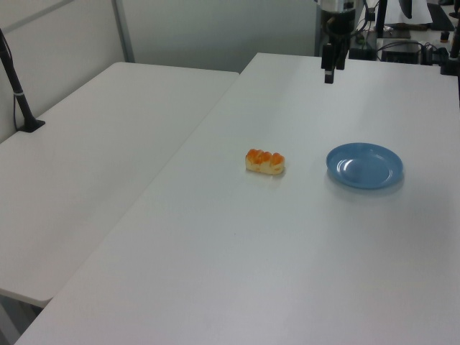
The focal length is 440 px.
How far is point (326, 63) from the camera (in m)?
1.06
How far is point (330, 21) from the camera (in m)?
1.02
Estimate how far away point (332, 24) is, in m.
1.02
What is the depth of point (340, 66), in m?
1.15
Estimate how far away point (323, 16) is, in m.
1.03
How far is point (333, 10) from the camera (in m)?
0.99
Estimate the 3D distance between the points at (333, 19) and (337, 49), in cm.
7.2
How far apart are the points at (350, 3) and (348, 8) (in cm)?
1.0
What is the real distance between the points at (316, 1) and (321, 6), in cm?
5.0
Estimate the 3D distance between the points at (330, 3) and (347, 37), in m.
0.15
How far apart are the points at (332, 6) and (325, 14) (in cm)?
4.3
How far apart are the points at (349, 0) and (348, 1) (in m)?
0.002
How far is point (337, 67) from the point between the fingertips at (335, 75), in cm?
4.5
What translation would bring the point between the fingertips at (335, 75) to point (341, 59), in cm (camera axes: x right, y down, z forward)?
2.0, -4.6, 1.4
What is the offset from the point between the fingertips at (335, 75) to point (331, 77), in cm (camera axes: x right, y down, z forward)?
-2.0, 1.4, -4.8
